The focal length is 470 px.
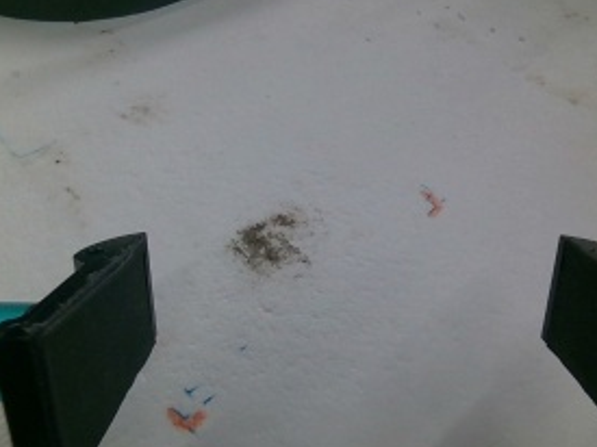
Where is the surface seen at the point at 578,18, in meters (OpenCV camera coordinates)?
(0.142, -0.104, 0.239)

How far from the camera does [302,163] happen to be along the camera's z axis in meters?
0.164

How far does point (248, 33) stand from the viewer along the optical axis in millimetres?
209

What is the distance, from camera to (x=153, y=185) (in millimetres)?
153

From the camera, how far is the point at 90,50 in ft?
0.633

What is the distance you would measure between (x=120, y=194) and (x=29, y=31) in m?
0.103

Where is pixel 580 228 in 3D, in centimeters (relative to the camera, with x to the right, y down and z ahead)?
(9.4, 0.2, 15.5)

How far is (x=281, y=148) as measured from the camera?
0.168 m

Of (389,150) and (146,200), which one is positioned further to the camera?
(389,150)

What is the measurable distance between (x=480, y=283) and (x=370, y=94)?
89mm

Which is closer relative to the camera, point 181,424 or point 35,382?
point 35,382

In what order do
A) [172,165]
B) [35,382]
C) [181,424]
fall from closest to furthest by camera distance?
[35,382]
[181,424]
[172,165]

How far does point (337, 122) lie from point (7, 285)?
0.392 feet

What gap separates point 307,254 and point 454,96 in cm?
10.0

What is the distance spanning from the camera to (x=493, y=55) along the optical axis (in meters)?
0.213

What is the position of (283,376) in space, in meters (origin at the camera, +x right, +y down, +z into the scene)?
(-0.004, 0.039, 0.119)

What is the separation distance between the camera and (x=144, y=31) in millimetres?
204

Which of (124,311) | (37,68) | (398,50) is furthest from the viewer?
(398,50)

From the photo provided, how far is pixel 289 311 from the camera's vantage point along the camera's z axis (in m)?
0.130

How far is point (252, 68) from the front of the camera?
194 millimetres

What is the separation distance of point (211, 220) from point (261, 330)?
0.131ft

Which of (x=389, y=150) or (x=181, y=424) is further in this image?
(x=389, y=150)

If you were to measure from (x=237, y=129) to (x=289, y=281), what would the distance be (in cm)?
6.5
